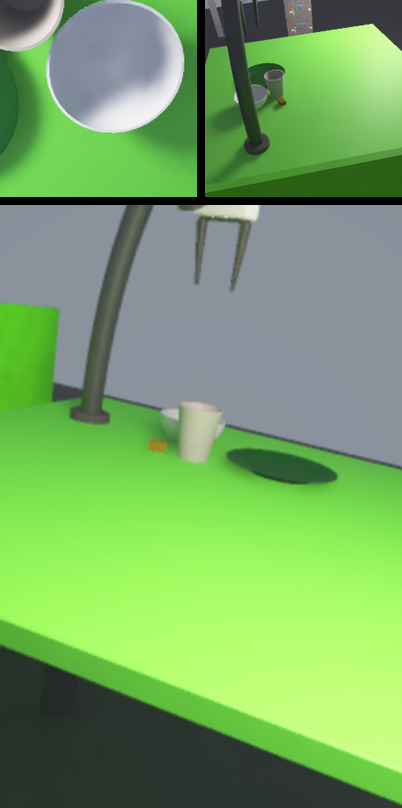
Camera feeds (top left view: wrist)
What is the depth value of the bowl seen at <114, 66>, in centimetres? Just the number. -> 45.8
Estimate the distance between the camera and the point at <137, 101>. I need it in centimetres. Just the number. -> 45.3
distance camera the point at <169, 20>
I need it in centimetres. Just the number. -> 44.7
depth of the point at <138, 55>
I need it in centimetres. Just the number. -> 45.4
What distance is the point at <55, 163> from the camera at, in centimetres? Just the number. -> 50.7
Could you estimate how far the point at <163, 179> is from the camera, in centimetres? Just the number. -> 52.8
